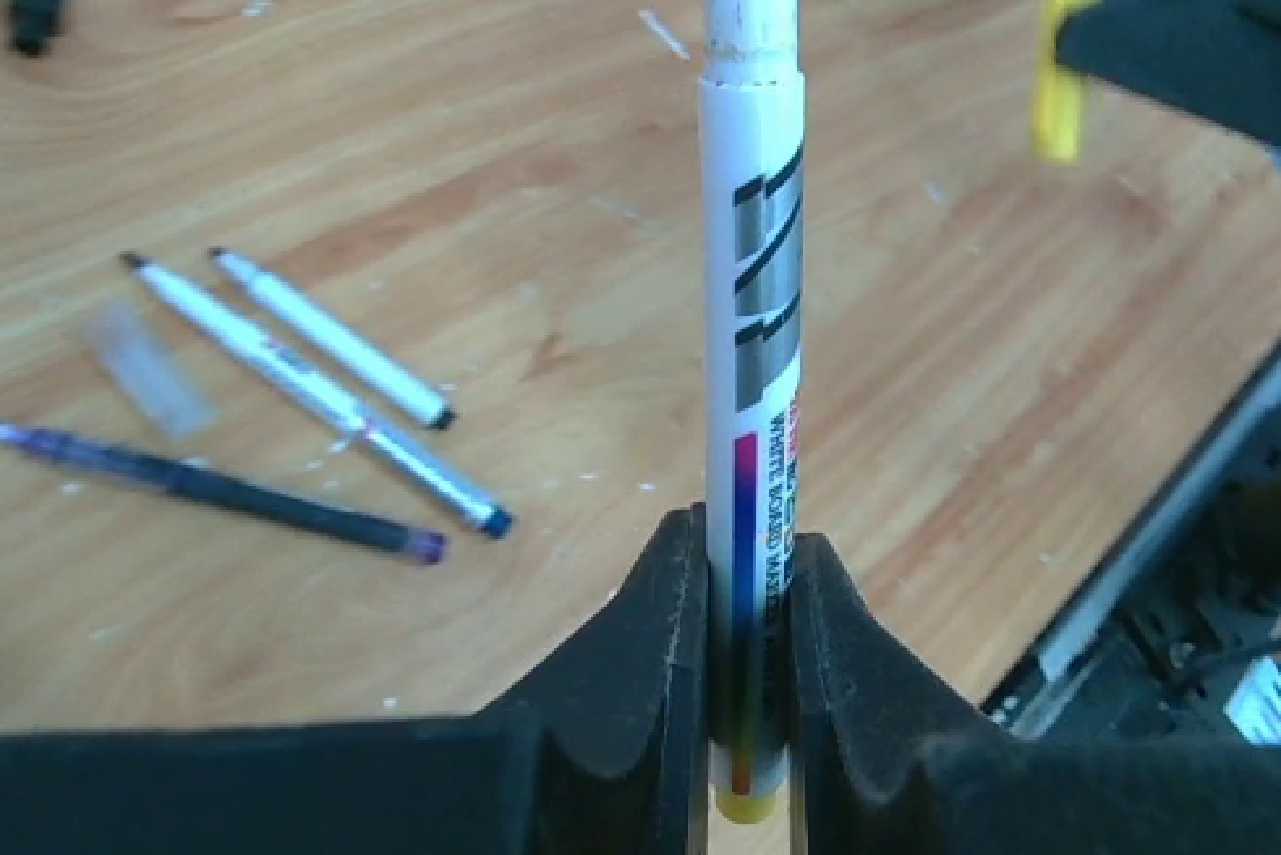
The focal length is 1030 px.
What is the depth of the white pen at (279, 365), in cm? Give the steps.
Actual size ≈ 13.5 cm
Edge pixels: (127, 254), (505, 529)
Size in pixels = sqrt((505 - 127)^2 + (529 - 254)^2) = 467 px
Distance from the camera = focal length * actual size / size in pixels = 1030 * 13.5 / 467 = 29.8 cm
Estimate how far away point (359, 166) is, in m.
0.338
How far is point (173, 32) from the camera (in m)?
0.320
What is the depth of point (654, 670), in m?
0.090
